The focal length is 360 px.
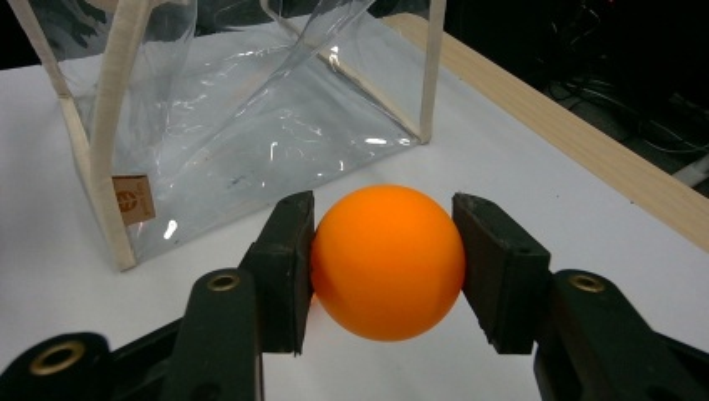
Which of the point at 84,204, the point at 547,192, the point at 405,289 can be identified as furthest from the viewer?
the point at 547,192

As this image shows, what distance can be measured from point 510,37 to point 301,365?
1580mm

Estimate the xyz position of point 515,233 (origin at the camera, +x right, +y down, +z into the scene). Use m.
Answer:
(0.033, 0.007, 0.075)

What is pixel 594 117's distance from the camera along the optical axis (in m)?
1.476

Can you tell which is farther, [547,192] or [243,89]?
[243,89]

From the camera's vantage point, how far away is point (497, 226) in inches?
3.06

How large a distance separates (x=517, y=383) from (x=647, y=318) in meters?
0.101

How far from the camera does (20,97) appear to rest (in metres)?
0.318

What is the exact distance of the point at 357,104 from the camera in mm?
348

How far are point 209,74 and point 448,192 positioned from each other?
0.861ft

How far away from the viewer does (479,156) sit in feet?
1.020

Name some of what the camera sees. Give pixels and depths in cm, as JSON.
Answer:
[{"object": "orange ball", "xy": [387, 261], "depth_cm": 7.6}]

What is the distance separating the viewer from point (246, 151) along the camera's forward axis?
29.5cm

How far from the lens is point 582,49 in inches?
64.19

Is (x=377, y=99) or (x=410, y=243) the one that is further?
(x=377, y=99)

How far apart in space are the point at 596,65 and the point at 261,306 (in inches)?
82.75

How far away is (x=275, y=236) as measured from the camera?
7.5cm

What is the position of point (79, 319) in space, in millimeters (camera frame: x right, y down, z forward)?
(-151, 66, 198)
